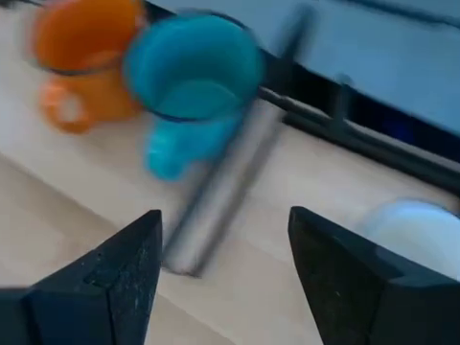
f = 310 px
Operator: Would shifting the handle at x=55, y=92 to the left, in the camera's view, reduce its clearance from the blue mug at x=195, y=58?
Robot: no
Operator: Turned a quarter turn counterclockwise, would the blue mug at x=195, y=58 sit above the handle at x=55, y=92 in the picture?
Robot: yes
Operator: After spinning the image a full circle, would the small orange mug at x=86, y=29 lie right or left of centre?
Robot: left
